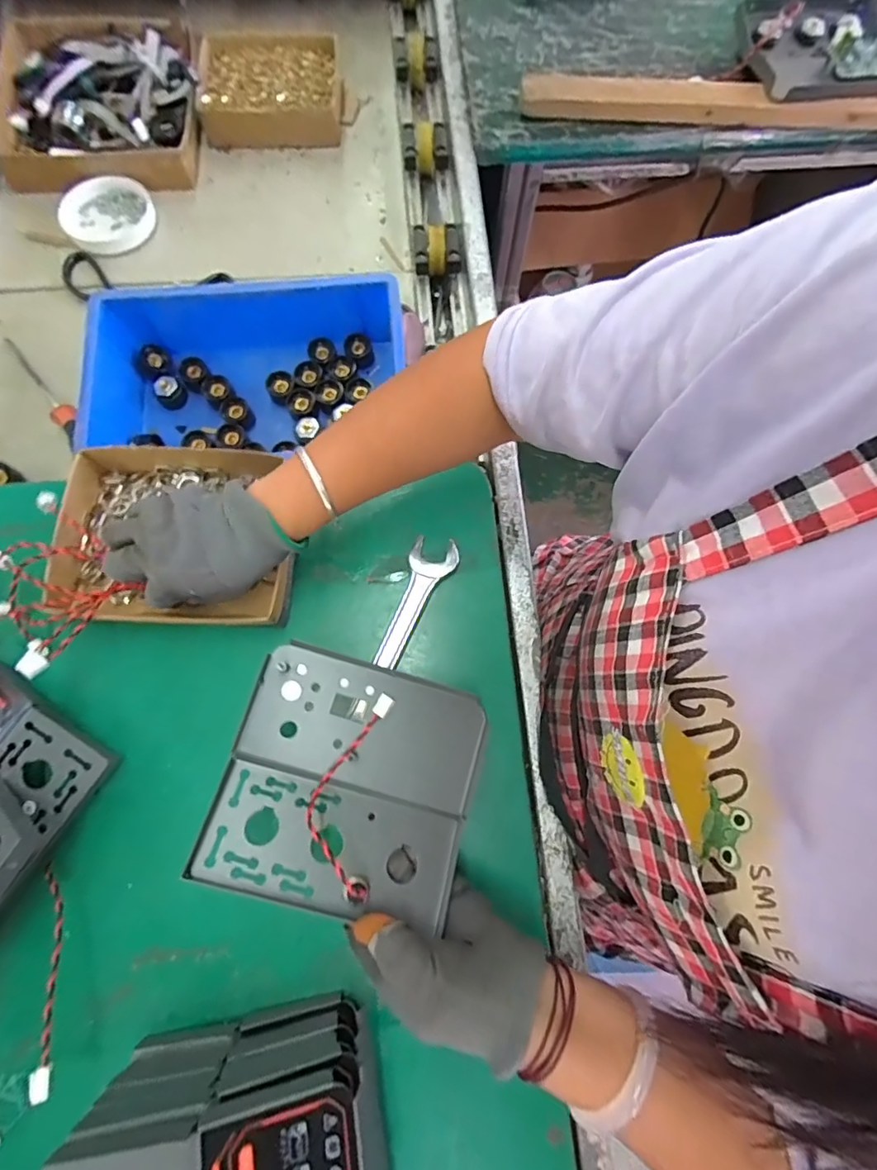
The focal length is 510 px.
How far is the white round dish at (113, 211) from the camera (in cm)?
60.2
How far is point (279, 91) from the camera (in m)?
0.630
